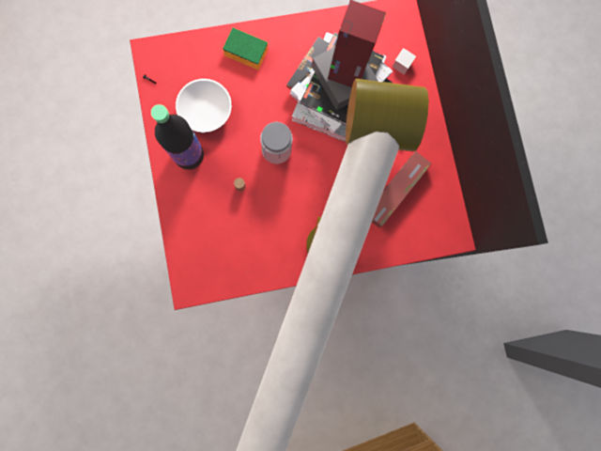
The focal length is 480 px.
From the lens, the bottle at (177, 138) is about 1.0 m away.
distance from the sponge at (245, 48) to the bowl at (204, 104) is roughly 0.2 m
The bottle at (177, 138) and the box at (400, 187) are 0.5 m apart.
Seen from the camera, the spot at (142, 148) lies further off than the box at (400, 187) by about 1.0 m.
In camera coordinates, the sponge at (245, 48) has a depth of 1.2 m.
